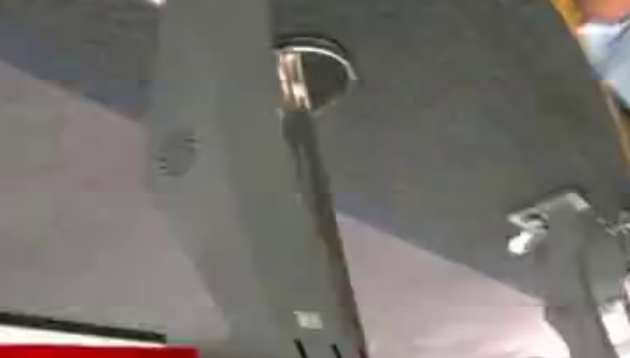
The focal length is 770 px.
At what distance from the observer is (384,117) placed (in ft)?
7.939

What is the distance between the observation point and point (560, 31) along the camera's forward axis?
2.206 meters

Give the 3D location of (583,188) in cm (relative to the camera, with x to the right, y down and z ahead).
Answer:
(119.0, 4.3, 332.2)

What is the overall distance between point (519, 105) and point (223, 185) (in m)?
1.530

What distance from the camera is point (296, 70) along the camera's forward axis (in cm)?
205.1

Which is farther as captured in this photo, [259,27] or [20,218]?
[20,218]

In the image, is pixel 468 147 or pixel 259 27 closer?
pixel 259 27

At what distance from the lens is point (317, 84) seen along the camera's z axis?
7.046ft

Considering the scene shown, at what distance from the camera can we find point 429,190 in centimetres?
296.5

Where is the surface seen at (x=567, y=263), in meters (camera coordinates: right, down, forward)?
(1.168, 0.388, 3.443)

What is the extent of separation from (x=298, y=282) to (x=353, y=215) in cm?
175.3

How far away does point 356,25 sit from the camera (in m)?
2.001

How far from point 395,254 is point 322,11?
174.6 cm

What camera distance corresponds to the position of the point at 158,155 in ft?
4.536

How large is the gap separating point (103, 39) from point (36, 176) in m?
0.603

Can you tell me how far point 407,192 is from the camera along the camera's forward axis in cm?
292.1

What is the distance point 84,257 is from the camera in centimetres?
272.9

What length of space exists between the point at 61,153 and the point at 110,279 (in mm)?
897

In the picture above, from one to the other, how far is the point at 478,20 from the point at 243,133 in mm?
981

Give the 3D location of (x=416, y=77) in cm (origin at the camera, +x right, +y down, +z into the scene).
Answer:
(30.1, -29.4, 226.3)
